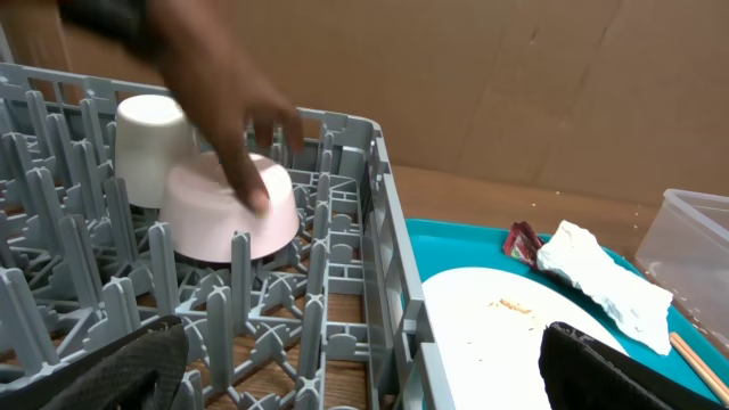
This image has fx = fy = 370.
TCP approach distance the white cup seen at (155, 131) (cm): 23.8
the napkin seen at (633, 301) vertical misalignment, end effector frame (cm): down: 17.1
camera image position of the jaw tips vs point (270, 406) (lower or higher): higher
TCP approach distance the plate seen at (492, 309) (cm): 18.6
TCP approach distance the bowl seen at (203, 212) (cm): 17.0
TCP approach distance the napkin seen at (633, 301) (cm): 21.3
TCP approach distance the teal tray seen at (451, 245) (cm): 30.6
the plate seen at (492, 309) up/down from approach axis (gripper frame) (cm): down: 15.7
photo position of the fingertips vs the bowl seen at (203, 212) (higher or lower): lower
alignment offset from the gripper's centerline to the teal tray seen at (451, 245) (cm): right: 10.3, then down: 16.4
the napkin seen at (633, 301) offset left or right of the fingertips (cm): right: 26.5
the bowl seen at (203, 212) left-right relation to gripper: left
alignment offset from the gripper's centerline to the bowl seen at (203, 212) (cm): left: 11.8, then down: 5.1
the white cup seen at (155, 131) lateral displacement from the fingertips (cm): left: 17.8
